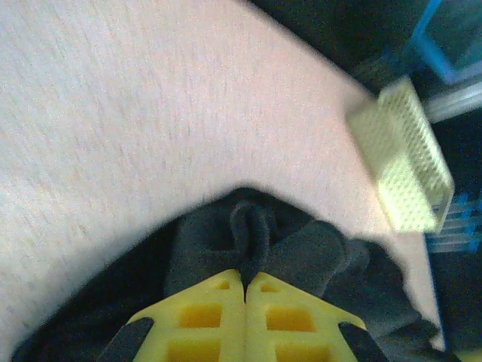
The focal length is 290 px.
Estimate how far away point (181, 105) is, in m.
0.35
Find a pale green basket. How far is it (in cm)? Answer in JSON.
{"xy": [392, 133], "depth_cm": 55.0}
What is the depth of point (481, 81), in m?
0.69
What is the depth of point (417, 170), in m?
0.74
